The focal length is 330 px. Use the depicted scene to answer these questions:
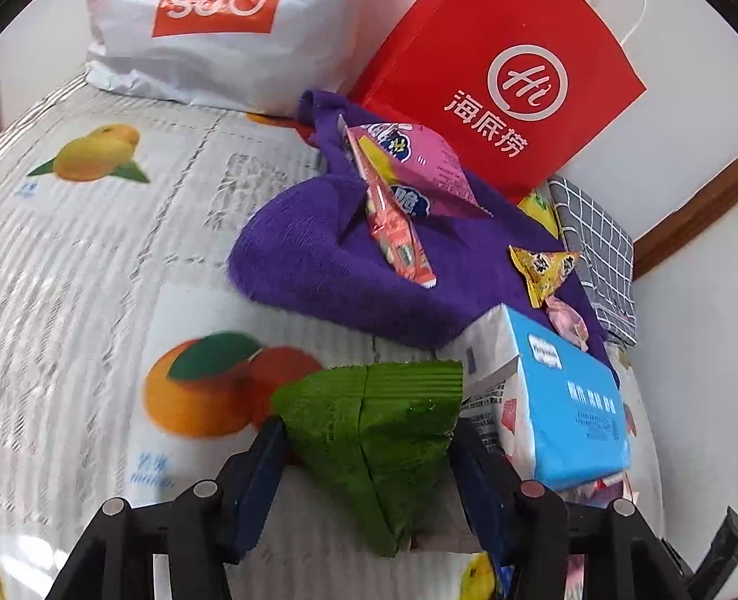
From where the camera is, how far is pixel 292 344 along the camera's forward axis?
0.475 ft

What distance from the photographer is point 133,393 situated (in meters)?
0.096

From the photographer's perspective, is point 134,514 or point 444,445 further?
point 444,445

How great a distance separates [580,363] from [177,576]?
212 millimetres

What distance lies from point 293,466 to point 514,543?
3.42 inches

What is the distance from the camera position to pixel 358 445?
92 millimetres

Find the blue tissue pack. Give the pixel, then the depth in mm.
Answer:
[563, 402], 133 mm

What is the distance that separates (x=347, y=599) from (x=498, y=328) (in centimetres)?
13.9

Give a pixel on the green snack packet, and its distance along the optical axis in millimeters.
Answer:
(374, 440), 90 millimeters

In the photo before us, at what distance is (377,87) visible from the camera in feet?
0.841

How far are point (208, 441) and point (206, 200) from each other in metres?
0.125

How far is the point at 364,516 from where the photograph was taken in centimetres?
10.5

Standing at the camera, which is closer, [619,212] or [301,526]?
[301,526]

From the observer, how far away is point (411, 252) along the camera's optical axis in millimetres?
200

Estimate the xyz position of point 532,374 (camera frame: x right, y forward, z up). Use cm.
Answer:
(7.3, 13.2, -3.1)

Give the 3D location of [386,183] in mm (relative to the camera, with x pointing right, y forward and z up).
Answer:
(11, 205, 75)

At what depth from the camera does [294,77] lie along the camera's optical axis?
216mm

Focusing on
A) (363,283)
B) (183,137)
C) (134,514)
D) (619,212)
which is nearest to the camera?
(134,514)

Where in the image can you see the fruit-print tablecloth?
[77,299]

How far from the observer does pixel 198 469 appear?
0.308 feet
